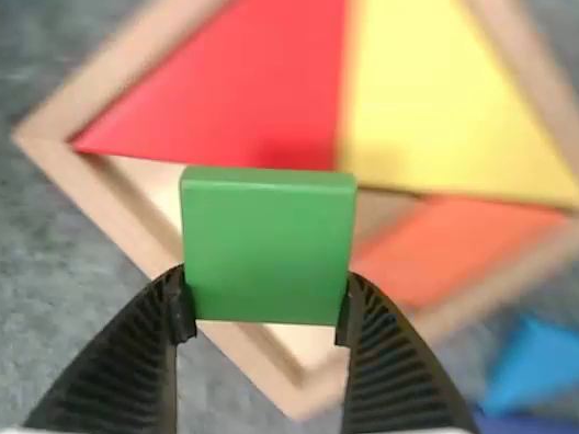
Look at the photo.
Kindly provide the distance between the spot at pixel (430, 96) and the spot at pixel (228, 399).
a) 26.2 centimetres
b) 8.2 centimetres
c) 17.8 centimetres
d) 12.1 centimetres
d

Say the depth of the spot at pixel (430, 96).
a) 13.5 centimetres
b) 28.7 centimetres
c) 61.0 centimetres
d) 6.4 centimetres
a

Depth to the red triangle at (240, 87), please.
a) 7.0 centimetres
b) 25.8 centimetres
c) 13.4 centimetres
c

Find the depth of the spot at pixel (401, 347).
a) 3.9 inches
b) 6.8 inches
a

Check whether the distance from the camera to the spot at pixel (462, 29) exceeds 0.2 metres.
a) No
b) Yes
a

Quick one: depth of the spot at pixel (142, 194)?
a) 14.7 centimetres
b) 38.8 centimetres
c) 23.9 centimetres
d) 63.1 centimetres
a

